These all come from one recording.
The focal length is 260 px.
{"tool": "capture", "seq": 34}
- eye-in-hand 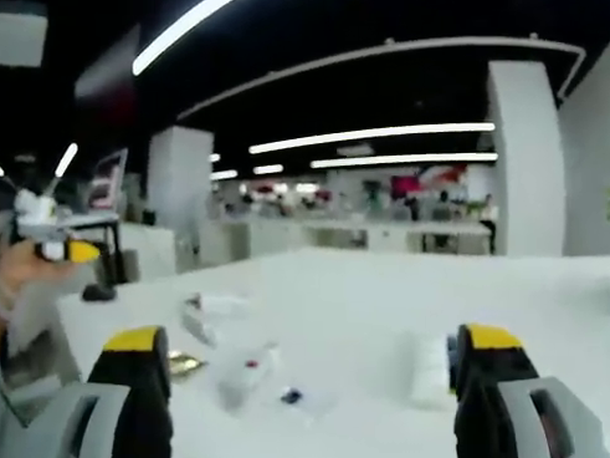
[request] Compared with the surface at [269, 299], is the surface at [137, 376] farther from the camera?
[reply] Nope.
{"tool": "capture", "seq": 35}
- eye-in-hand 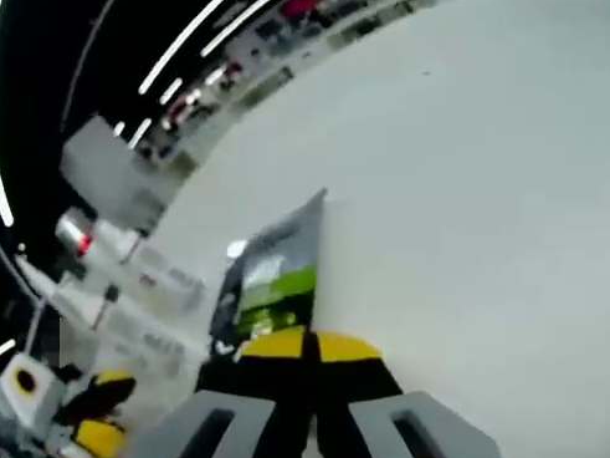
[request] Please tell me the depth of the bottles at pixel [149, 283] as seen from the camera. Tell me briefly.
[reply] Roughly 8.5 in from the viewpoint.
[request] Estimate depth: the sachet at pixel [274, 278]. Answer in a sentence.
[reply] The camera is 6.9 in from the sachet at pixel [274, 278].
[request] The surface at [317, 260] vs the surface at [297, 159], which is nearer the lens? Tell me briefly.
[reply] The surface at [317, 260], it seems.
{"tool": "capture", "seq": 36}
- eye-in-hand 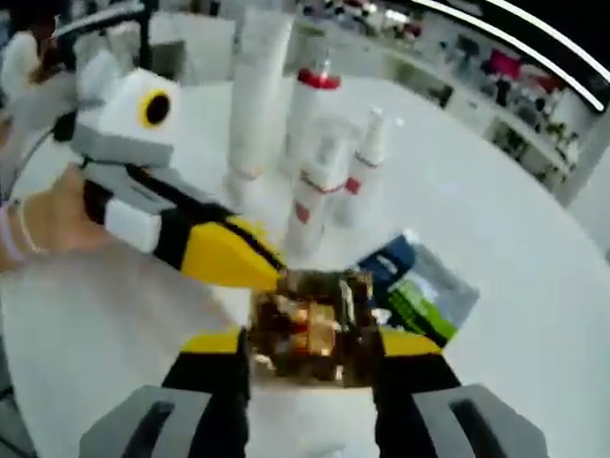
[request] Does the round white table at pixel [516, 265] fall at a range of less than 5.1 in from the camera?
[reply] Nope.
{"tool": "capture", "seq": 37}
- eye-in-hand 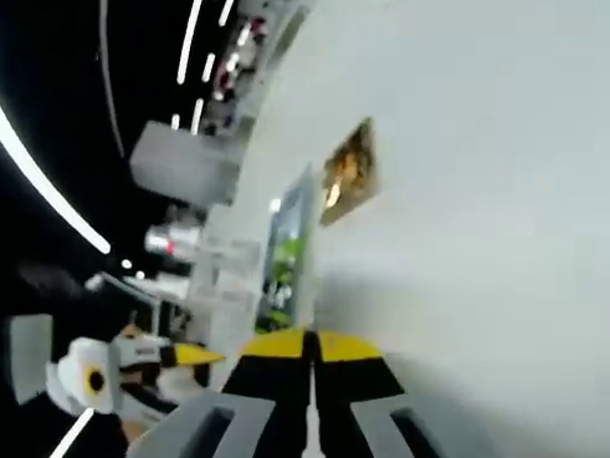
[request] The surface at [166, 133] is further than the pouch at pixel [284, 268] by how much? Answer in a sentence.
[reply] The surface at [166, 133] is 150.8 in farther back.
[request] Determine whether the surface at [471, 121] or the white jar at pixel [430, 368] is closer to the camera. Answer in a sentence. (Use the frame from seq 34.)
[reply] The closer one is the white jar at pixel [430, 368].
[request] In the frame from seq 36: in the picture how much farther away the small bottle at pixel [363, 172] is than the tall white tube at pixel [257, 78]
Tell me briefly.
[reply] 2.0 in behind.
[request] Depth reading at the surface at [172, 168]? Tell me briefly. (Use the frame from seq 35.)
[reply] Around 122.1 in.
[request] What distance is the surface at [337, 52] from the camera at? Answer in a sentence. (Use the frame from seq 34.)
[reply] It's roughly 100.0 in from the lens.
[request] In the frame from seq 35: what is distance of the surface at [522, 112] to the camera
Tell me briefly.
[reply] Maybe 4.8 in.
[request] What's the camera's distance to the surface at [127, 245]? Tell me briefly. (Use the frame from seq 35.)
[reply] 7.7 in, roughly.
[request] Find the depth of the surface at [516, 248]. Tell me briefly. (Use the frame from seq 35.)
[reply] Looks like 3.5 in.
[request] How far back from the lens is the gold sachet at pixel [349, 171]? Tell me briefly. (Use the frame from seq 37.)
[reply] Estimated at 7.0 in.
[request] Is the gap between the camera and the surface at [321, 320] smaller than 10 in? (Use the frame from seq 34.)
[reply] Nope.
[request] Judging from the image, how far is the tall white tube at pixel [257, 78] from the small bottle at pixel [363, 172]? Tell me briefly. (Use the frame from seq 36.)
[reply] 4.8 in or so.
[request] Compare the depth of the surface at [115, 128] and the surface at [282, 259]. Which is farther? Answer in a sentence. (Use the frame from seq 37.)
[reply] The surface at [115, 128] is deeper.
